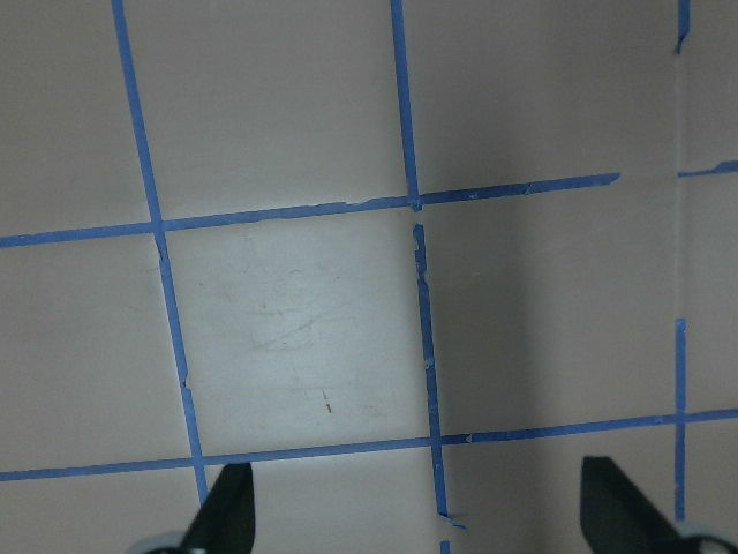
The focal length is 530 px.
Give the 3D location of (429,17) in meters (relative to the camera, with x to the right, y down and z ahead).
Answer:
(0.050, -0.228, 0.467)

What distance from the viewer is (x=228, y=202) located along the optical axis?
0.500 m

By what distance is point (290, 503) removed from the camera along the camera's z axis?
1.829 ft

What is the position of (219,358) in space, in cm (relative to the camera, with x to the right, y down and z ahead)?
(-15.1, 7.8, 52.9)

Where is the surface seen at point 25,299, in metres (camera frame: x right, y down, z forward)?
(-0.337, 0.020, 0.520)

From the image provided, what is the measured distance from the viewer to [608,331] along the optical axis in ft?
1.699

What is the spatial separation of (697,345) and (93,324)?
58.9 centimetres

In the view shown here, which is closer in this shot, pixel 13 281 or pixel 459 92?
pixel 459 92

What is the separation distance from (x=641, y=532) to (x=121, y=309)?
20.02 inches

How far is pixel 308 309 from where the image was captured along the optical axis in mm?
518

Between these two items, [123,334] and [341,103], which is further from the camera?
[123,334]

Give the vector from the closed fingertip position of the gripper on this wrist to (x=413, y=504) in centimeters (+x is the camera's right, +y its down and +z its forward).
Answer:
(3.0, 17.7, 39.5)

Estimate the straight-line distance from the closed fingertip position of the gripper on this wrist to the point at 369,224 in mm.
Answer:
359

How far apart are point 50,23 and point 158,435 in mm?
399

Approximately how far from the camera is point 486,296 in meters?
0.513

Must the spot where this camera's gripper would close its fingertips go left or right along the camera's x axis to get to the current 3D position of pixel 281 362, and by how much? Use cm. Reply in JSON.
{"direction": "left", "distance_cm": 10.2}

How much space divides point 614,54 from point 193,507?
1.966ft

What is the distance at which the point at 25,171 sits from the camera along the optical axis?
1.630 ft

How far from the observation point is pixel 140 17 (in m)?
0.470

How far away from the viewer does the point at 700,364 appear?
0.523m

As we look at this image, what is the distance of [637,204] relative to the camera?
49.5 cm

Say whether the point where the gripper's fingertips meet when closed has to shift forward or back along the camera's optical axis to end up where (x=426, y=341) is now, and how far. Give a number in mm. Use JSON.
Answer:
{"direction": "forward", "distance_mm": 362}

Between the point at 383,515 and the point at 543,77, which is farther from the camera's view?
the point at 383,515

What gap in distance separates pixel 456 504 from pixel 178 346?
0.326m

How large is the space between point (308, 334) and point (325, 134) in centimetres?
19.0
